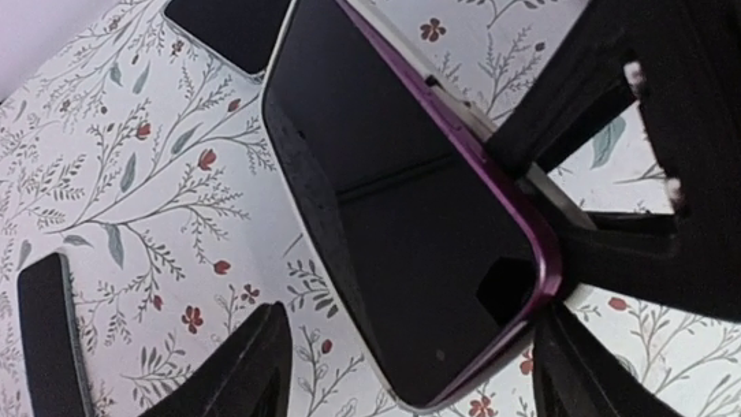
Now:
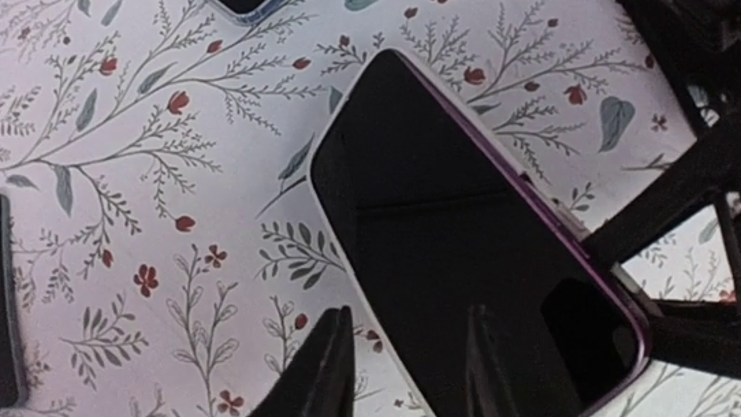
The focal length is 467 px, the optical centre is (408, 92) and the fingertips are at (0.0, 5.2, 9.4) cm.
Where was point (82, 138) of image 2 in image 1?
[127, 198]
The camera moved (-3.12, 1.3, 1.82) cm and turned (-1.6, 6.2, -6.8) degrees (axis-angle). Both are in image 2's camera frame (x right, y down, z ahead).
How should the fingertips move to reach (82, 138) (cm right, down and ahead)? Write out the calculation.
In image 1: (127, 198)
Lens distortion: too large to triangulate
Depth ~ 25.1 cm
Right of the camera ~ -21.1 cm
Down from the camera ~ 3.0 cm
From the fingertips = (right, down, depth) - fingertips = (-21.1, 3.0, 25.1) - (0.0, 5.2, 9.4) = (-21.1, -2.2, 15.7) cm
Between the fingers? no
